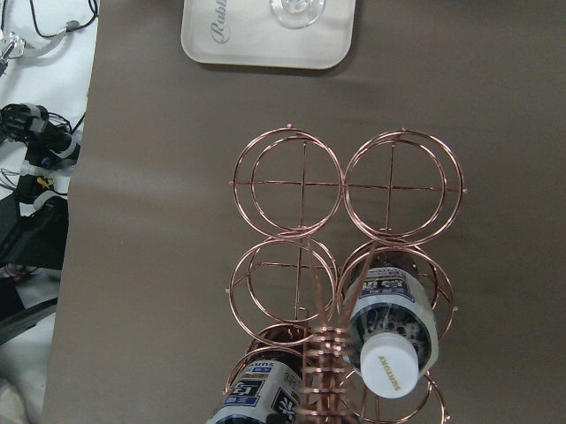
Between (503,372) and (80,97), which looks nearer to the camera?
(503,372)

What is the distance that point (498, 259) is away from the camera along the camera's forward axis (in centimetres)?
47.1

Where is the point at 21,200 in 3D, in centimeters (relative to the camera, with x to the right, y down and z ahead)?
(-43.0, -2.4, 67.4)

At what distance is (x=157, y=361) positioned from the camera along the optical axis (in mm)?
547

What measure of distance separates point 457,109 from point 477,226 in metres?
0.138

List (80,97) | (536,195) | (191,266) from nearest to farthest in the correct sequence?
1. (536,195)
2. (191,266)
3. (80,97)

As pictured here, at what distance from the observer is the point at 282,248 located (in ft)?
1.699

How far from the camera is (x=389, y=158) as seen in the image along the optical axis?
1.629 feet

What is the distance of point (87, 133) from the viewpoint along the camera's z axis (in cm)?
57.3

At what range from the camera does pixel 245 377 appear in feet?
1.113

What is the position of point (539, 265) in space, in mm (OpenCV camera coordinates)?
(289, 58, 462)

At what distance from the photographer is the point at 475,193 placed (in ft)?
1.564

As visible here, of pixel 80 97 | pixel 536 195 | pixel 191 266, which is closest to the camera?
pixel 536 195

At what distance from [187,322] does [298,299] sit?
15.3 cm

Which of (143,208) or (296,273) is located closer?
(296,273)

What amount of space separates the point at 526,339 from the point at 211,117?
462 mm

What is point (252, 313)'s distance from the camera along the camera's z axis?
1.718ft

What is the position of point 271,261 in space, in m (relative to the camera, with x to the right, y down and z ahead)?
(-0.016, 0.060, 0.521)

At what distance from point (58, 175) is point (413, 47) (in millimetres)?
553

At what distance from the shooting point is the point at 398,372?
256 mm

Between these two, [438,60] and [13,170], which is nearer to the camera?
[438,60]

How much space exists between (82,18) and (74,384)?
1.939 ft

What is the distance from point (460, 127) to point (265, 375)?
35.3 cm
